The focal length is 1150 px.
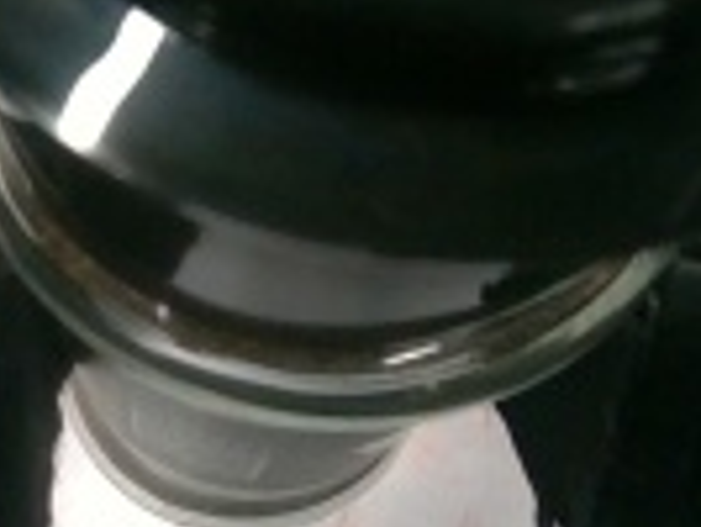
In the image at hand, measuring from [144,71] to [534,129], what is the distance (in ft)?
0.06

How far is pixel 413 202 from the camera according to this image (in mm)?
54

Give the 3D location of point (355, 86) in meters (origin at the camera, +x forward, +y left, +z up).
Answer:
(0.053, 0.000, 0.008)

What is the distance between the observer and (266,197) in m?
0.05

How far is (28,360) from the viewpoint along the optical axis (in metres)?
0.09

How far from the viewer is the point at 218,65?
0.171 feet

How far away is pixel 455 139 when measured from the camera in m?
0.05

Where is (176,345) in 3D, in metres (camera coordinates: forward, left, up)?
(0.081, 0.013, -0.006)

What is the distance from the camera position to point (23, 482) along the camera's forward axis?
8.9 cm

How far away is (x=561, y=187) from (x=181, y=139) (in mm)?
18

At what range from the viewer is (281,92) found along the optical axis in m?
0.05

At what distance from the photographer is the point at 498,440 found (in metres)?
0.22

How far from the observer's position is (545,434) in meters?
0.10

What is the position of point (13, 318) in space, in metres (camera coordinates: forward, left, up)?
(0.086, 0.026, -0.004)
